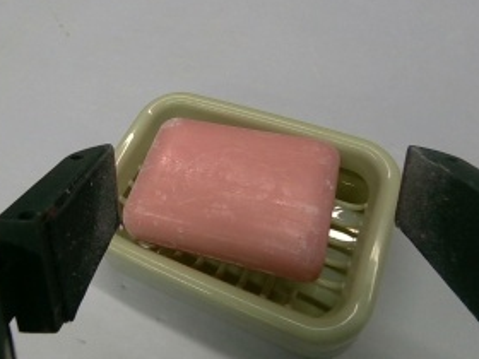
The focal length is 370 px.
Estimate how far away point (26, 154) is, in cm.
22.0
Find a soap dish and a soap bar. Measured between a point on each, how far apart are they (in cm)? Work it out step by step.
Soap dish: at (308, 315), depth ≈ 13.2 cm
Soap bar: at (233, 192), depth ≈ 13.7 cm
Difference across the image ≈ 5.1 cm
Depth difference = 13.7 - 13.2 = 0.5 cm
Total distance = √(difference across the image² + depth difference²) = √(5.1² + 0.5²) = 5.1 cm
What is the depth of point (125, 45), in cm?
26.2
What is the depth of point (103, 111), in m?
0.230
